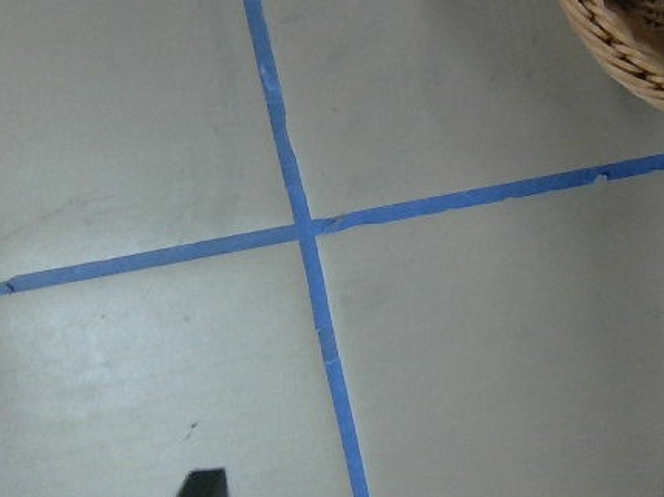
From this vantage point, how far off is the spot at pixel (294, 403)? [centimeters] I'd say 44.9 cm.
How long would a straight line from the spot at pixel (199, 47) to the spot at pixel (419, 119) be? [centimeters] roughly 12.9 cm
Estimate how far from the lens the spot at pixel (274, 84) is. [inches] 15.9 in or so.
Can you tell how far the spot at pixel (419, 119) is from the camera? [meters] Roughly 0.404 m.
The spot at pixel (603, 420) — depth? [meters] The camera is 0.441 m from the spot at pixel (603, 420).
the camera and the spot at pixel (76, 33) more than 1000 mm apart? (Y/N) N
